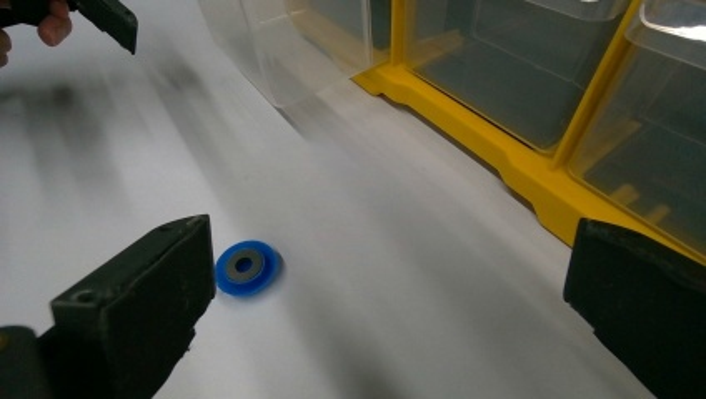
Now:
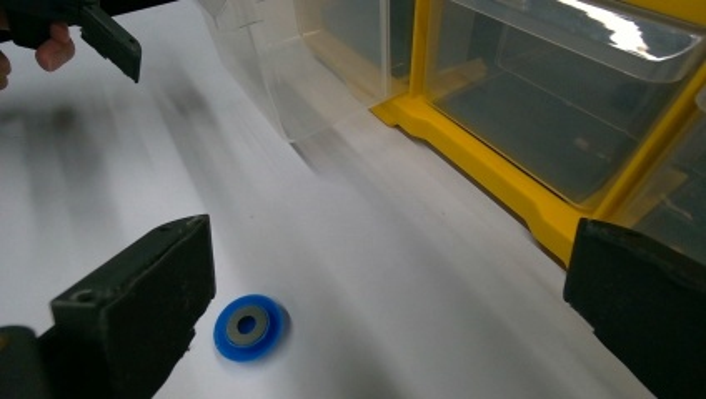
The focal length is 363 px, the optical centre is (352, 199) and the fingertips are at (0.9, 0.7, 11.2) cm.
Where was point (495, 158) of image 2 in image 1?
[469, 115]
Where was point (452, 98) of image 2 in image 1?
[430, 66]
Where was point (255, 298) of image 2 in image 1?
[253, 243]
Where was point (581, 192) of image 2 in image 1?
[544, 138]
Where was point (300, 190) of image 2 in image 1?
[290, 153]
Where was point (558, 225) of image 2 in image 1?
[526, 169]
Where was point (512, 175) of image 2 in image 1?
[484, 129]
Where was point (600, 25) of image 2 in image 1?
out of view
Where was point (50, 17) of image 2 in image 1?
out of view
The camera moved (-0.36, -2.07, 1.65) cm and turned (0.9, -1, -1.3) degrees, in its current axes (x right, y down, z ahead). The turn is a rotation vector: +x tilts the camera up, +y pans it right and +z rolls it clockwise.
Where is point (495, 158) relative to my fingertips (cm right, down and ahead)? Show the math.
Match in image 1: (469, 115)
Lens distortion: small
Corrected for the turn = (469, 115) rotated by (-0.9, 1, 1.3) degrees = (477, 123)
Disparity in y = 123 - 158 = -35 px
Pixels from centre = 123 - 199 = -76 px
Depth = (focal length × move down - pixels from centre × move ahead) / disparity = (363 × (-2.07) - (-76) × 1.65) / (-35) = (-751.41 - (-125.4)) / (-35) = -626.01 / (-35) = 17.9 cm
Right of the camera = (x - centre x) × depth / focal length = (495 - 352) × 17.9 / 363 = 7.1 cm
Down from the camera = (y - centre y) × depth / focal length = (158 - 199) × 17.9 / 363 = -2.0 cm
Offset = (right, down, depth) - fingertips = (7.1, -2.0, 17.9) - (0.9, 0.7, 11.2) = (6.2, -2.7, 6.7) cm
If I closed now, would that point be between the fingertips? no
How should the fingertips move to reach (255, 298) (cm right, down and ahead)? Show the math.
Match in image 1: (253, 243)
Lens distortion: small
Corrected for the turn = (253, 243) rotated by (-0.9, 1, 1.3) degrees = (259, 246)
Disparity in y = 246 - 298 = -52 px
Pixels from centre = 246 - 199 = 47 px
Depth = (focal length × move down - pixels from centre × move ahead) / disparity = (363 × (-2.07) - 47 × 1.65) / (-52) = (-751.41 - 77.55) / (-52) = -828.96 / (-52) = 15.9 cm
Right of the camera = (x - centre x) × depth / focal length = (255 - 352) × 15.9 / 363 = -4.2 cm
Down from the camera = (y - centre y) × depth / focal length = (298 - 199) × 15.9 / 363 = 4.3 cm
Offset = (right, down, depth) - fingertips = (-4.2, 4.3, 15.9) - (0.9, 0.7, 11.2) = (-5.1, 3.6, 4.7) cm
If I closed now, would that point be between the fingertips? no
